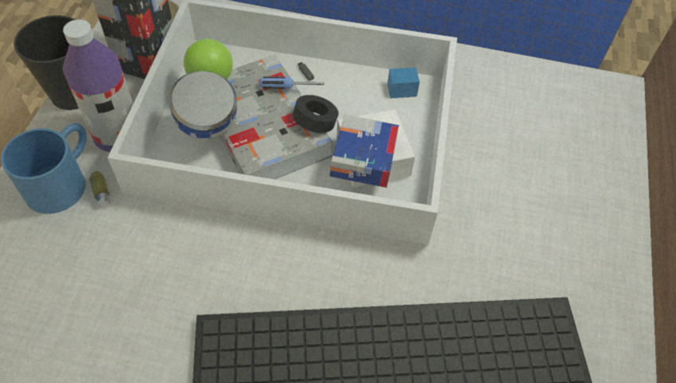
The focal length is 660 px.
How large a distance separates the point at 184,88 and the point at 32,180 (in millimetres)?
211

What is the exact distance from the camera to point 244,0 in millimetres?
1450

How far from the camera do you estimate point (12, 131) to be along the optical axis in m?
1.451

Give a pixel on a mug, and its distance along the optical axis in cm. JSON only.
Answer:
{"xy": [39, 160], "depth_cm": 85.3}

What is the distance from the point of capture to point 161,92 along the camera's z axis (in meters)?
0.908

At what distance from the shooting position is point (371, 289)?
787mm

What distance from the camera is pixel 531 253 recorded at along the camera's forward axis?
0.822 metres

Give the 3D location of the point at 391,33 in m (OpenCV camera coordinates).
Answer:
(0.076, -0.225, 0.935)

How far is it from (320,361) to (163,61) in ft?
1.510

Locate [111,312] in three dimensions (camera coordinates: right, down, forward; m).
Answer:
(-0.262, 0.140, 0.760)

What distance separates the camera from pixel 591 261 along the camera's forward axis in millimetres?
819

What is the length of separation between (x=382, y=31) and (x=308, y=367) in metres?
0.483

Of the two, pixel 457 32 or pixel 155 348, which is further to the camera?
pixel 457 32

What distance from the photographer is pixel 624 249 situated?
83.1 cm

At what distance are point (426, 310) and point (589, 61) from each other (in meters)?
0.846

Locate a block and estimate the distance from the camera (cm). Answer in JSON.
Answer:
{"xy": [403, 82], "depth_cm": 93.5}

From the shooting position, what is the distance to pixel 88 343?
2.422 feet

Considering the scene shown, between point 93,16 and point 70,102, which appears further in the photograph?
point 93,16

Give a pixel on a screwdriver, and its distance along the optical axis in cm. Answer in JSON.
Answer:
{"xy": [283, 82], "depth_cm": 89.8}

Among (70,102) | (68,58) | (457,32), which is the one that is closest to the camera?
(68,58)

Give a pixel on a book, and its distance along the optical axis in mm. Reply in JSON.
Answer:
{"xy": [269, 125], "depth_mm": 880}
